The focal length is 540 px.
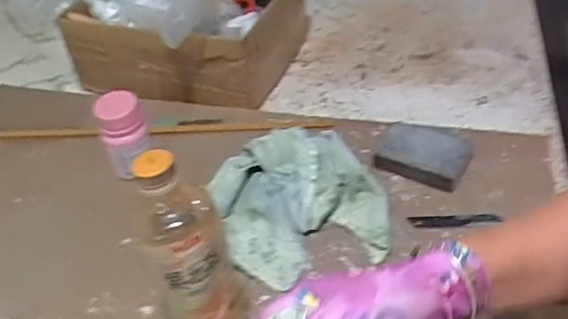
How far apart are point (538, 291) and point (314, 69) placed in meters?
0.550

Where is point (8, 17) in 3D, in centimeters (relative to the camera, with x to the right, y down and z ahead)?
(-58.2, -29.9, 113.2)

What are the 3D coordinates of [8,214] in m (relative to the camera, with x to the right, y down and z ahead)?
(-0.352, 0.071, 0.684)

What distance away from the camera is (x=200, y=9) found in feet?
2.513

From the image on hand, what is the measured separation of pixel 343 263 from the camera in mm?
555

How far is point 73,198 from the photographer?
2.262 ft

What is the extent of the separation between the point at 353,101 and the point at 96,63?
0.391m

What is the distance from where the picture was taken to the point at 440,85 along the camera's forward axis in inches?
30.45

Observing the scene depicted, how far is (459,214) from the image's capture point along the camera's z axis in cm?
58.0

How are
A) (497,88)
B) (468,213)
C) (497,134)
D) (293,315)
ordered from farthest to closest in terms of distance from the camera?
1. (497,88)
2. (497,134)
3. (468,213)
4. (293,315)

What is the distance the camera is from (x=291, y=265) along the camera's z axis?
0.553m

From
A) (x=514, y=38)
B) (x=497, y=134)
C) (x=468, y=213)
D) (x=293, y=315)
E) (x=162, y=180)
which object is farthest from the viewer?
(x=514, y=38)

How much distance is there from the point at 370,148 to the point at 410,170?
2.51 inches

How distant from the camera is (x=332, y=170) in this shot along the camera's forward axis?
58.7cm

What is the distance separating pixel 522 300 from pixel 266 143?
32.7 cm

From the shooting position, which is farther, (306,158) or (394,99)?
(394,99)

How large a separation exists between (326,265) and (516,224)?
0.223 meters

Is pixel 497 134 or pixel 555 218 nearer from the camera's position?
pixel 555 218

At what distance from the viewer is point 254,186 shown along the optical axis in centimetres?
60.3

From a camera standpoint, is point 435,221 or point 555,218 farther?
point 435,221

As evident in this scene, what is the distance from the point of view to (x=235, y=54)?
0.700 m

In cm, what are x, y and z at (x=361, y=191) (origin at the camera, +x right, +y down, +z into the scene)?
(8.6, 3.6, 59.9)

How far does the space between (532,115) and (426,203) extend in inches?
8.55
